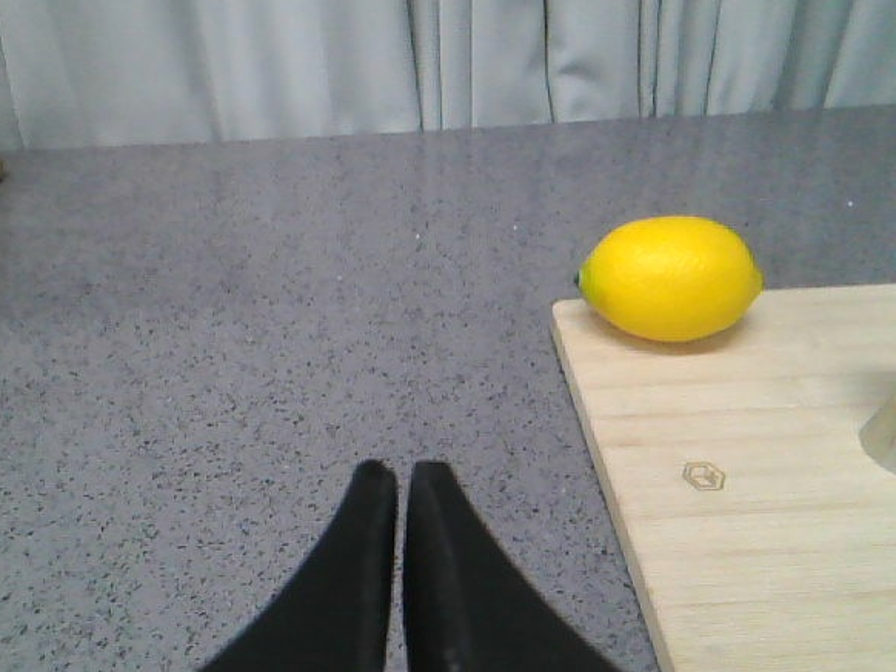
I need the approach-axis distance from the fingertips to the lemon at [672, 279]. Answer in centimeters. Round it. Only counting the approach direction, the lemon at [672, 279] is forward of the fingertip plane by 25 centimeters.
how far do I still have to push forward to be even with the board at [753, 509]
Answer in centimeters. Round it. Moving straight along its axis, the tool tip reaches the level of the board at [753, 509] after 17 centimeters.
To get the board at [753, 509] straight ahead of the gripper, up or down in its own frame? For pointing at the board at [753, 509], the required vertical shift in the gripper's frame is down.
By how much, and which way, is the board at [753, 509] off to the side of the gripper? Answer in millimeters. The left/right displacement of the board at [753, 509] relative to the tool tip is 146 millimeters right.
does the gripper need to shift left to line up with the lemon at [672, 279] no
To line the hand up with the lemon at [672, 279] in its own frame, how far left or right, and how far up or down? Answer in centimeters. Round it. The in-plane displacement from the gripper axis to the lemon at [672, 279] amounts to 13 centimeters right and 5 centimeters down.
